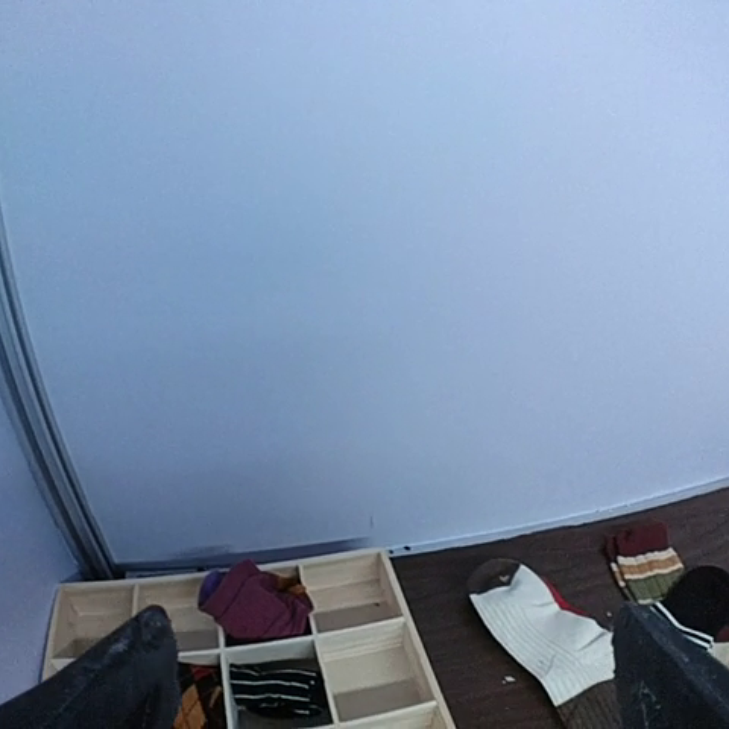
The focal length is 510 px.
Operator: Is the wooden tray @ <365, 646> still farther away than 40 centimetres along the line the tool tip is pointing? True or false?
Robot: False
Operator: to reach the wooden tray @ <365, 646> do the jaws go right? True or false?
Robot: False
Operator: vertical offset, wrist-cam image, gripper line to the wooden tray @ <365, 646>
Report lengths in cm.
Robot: Down 31.0 centimetres
